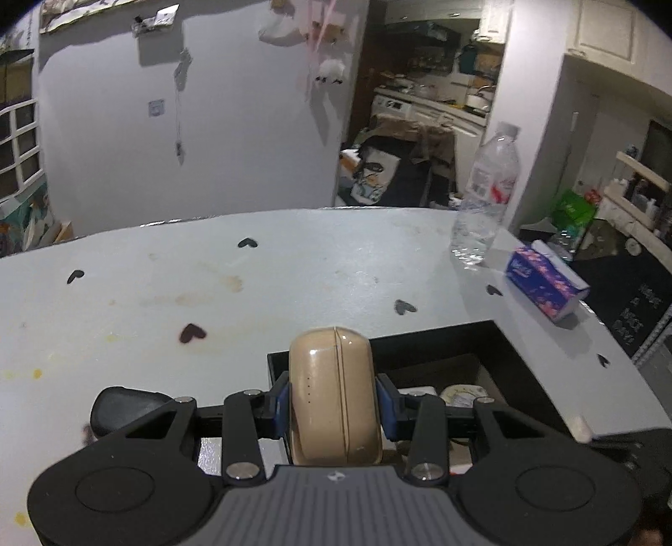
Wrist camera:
- Which is more close to camera, the surface at x=447, y=527 or the surface at x=353, y=322? Reply in plain English.
- The surface at x=447, y=527 is the nearer one.
- What's the depth to the surface at x=514, y=105? Reply in plain English.
- 127.0 cm, roughly.
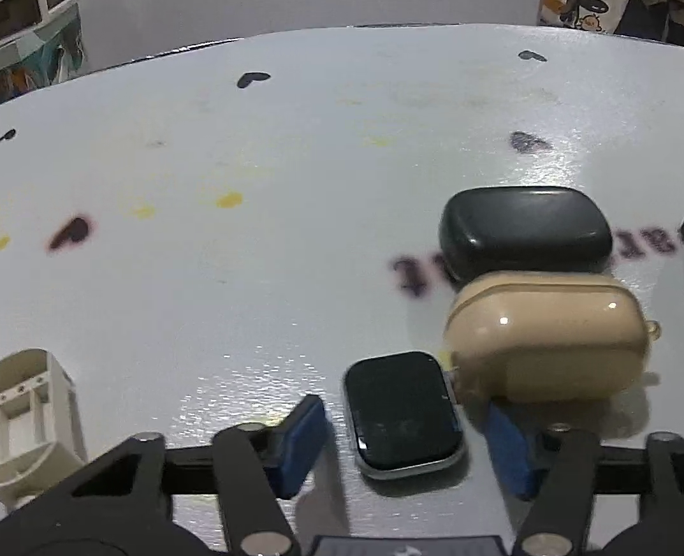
- Which is more close to camera, the surface at x=667, y=169 or the surface at x=549, y=67? Reply in plain English.
- The surface at x=667, y=169 is the nearer one.
- What's the depth to the surface at x=86, y=440? Reply in plain English.
- 16.4 cm, roughly.
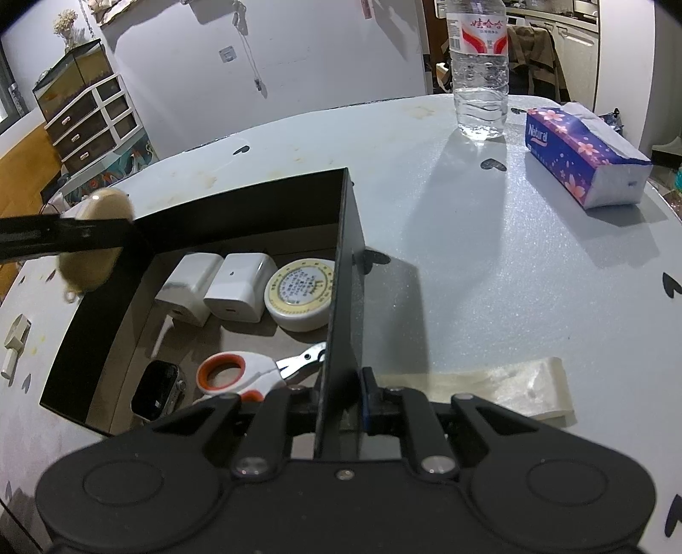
- Which is more close to camera, the surface at x=111, y=233 or the surface at x=387, y=96? Reply in plain English.
- The surface at x=111, y=233 is the nearer one.
- What's the depth to the surface at x=443, y=318? Reply in plain English.
- 18.8 cm, roughly.
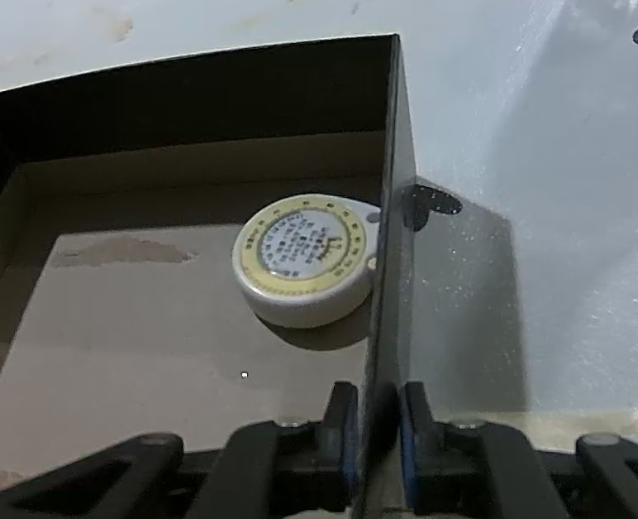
- Which is more close to camera, the surface at x=324, y=169 or the surface at x=561, y=254? Reply in plain English.
- The surface at x=561, y=254 is the nearer one.
- What's the depth to the surface at x=376, y=130? Reply in plain English.
- 23.4 cm, roughly.
